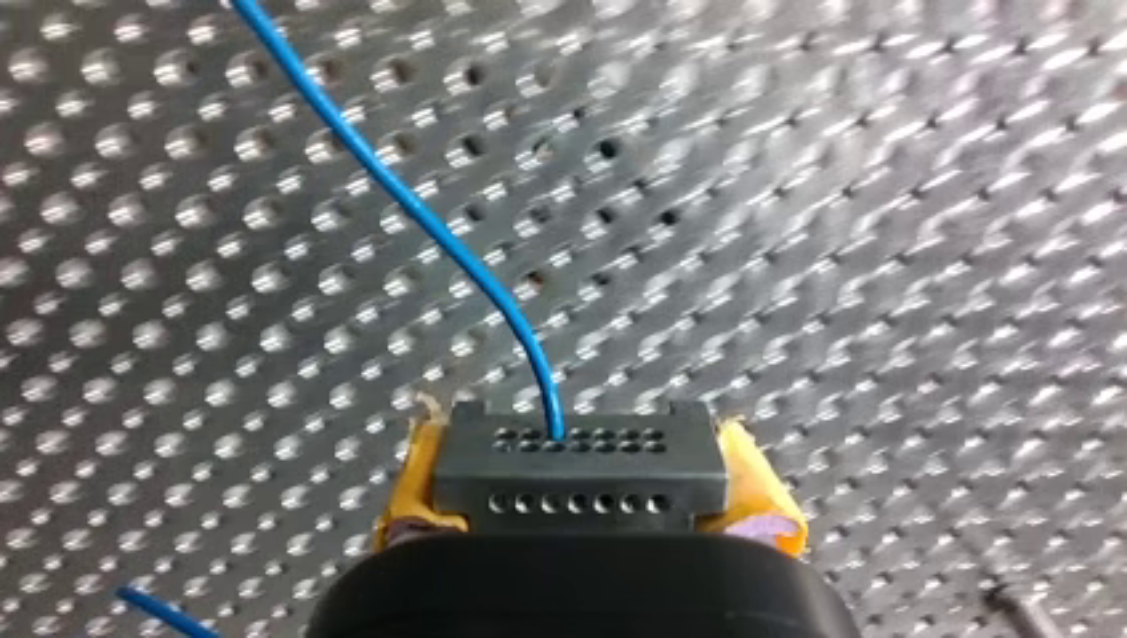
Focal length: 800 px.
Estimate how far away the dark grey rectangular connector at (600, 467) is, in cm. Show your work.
Real size ≈ 4.1 cm
Edges: (434, 465), (724, 469)
Size in the image = √((724 - 434)² + (469 - 465)²) = 290 px
Depth = focal length · real size / size in the image = 800 · 4.1 / 290 = 11.3 cm
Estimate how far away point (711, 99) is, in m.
0.23
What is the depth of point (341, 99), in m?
0.23
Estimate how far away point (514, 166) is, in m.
0.23
